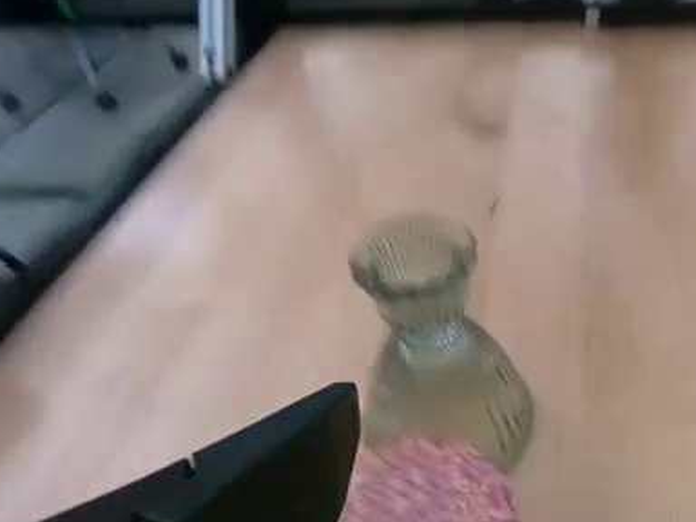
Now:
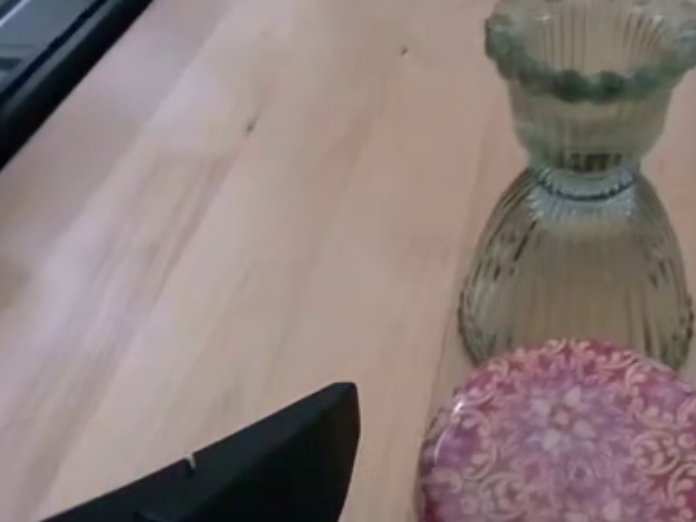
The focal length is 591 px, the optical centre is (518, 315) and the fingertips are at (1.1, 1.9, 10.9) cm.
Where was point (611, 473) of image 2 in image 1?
out of view
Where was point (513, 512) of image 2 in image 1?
out of view
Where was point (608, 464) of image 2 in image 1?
[432, 517]
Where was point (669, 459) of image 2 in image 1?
[471, 512]
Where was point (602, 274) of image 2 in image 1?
[449, 392]
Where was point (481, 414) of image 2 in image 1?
[358, 490]
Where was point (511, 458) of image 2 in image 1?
[372, 516]
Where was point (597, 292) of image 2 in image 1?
[454, 403]
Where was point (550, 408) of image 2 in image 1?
[400, 483]
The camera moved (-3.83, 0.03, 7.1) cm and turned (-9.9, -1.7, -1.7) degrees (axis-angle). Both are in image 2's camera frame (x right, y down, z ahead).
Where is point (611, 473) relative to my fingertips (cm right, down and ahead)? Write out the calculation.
In image 1: out of view, so can't triangulate
Depth by eye ≈ 11.0 cm
Right of the camera = (x − centre x) × depth ÷ focal length = (611 − 518) × 11.0 ÷ 591 = 1.7 cm
Down from the camera = (y − centre y) × depth ÷ focal length = (473 − 315) × 11.0 ÷ 591 = 2.9 cm
Offset = (right, down, depth) − fingertips = (1.7, 2.9, 11.0) − (1.1, 1.9, 10.9) = (0.6, 1.0, 0.1) cm
Would closing now pinch that exact spot? maybe
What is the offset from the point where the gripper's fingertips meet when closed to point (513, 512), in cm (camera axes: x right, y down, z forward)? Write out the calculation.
In image 1: out of view, so can't triangulate
Depth by eye ≈ 10.6 cm
Right of the camera = (x − centre x) × depth ÷ focal length = (513 − 518) × 10.6 ÷ 591 = -0.1 cm
Down from the camera = (y − centre y) × depth ÷ focal length = (512 − 315) × 10.6 ÷ 591 = 3.5 cm
Offset = (right, down, depth) − fingertips = (-0.1, 3.5, 10.6) − (1.1, 1.9, 10.9) = (-1.2, 1.6, -0.3) cm
Would closing now pinch that exact spot? maybe
